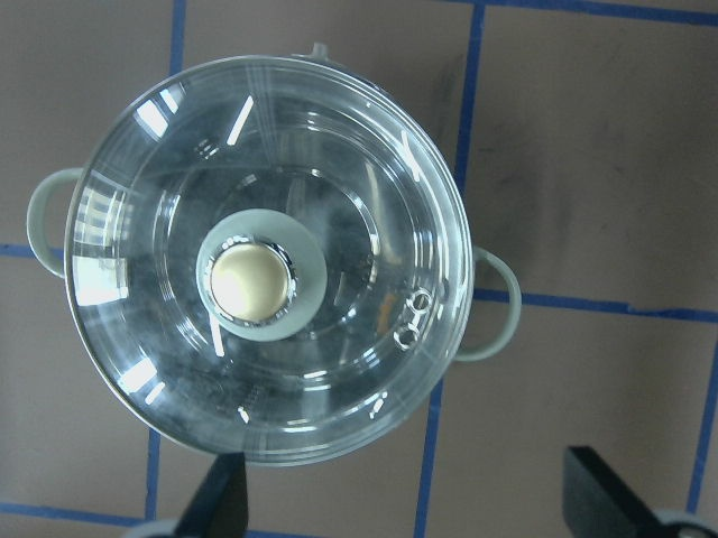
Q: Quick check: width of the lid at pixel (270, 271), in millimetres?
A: The lid at pixel (270, 271) has a width of 238 mm.
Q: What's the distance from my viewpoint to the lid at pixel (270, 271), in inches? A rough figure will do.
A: The depth of the lid at pixel (270, 271) is 10 in.
